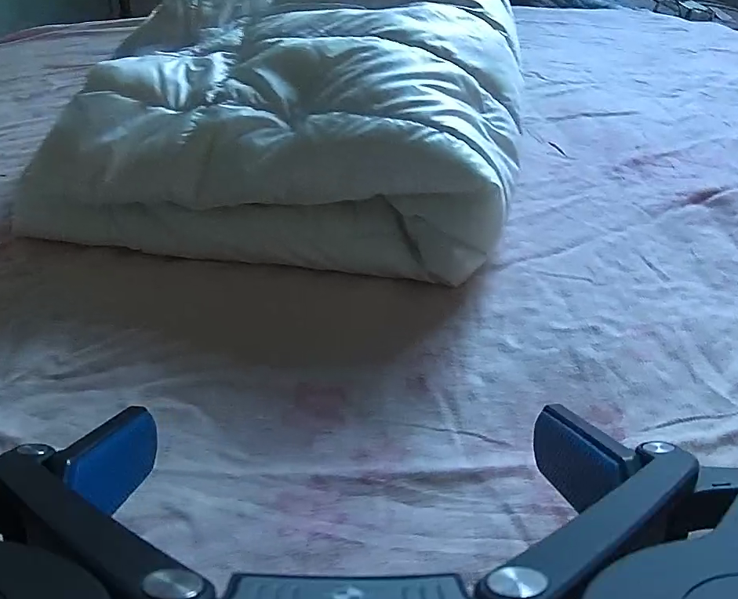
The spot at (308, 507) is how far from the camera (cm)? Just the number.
18.3

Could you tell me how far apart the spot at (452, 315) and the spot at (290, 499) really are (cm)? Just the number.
10.9

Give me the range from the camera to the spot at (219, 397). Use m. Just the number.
0.221

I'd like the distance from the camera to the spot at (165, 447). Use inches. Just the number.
7.9

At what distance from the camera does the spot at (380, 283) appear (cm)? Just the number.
27.2

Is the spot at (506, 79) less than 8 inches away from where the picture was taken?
no

